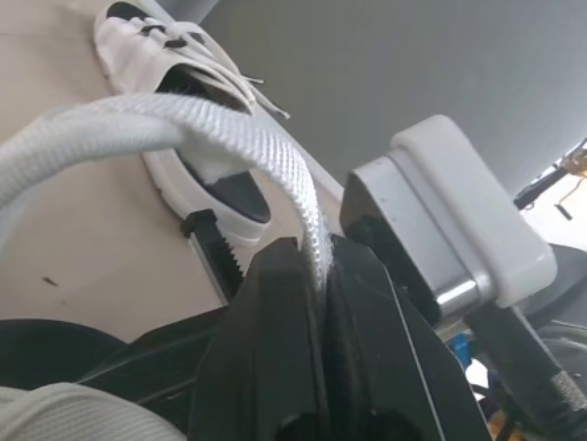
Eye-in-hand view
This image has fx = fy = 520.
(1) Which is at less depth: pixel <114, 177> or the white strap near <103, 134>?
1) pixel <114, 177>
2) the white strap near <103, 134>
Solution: 2
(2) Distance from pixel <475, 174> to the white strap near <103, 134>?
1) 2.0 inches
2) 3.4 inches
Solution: 2
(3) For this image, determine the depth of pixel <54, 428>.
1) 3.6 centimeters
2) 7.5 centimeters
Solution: 2
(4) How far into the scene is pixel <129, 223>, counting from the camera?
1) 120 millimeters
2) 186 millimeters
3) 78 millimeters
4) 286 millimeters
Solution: 4
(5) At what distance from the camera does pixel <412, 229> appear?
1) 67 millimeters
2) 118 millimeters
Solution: 2
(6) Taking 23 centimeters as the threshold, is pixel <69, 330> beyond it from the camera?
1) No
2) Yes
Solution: 1
